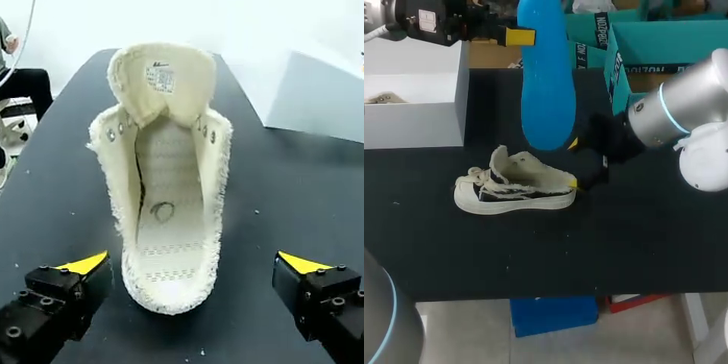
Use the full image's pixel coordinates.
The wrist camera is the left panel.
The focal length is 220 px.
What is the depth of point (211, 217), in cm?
15.5
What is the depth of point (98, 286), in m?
0.089
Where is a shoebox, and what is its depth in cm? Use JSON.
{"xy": [319, 89], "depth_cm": 29.4}
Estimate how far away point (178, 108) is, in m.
0.198
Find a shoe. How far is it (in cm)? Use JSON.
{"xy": [164, 184], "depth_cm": 22.9}
